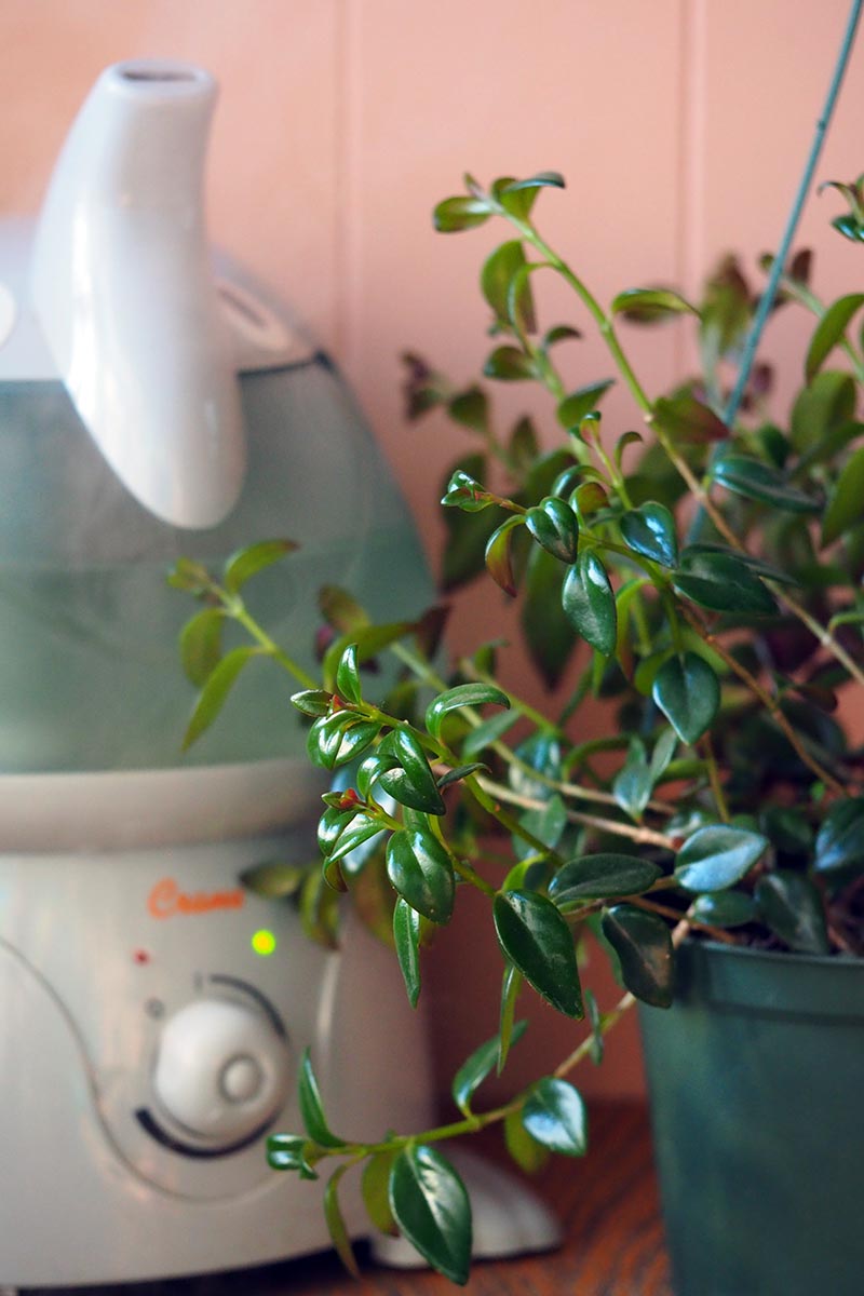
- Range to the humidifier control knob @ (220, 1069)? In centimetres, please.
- I'd estimate 54.7 cm.
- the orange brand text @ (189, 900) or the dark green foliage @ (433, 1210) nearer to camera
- The dark green foliage is nearer the lens.
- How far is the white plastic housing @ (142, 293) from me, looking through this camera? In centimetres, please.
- 55.0 cm, roughly.
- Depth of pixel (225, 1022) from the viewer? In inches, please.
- 21.6 in from the camera.
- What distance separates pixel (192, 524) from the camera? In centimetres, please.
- Approximately 55.6 cm.
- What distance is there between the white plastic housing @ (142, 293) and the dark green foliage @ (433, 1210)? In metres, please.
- The distance is about 0.235 m.
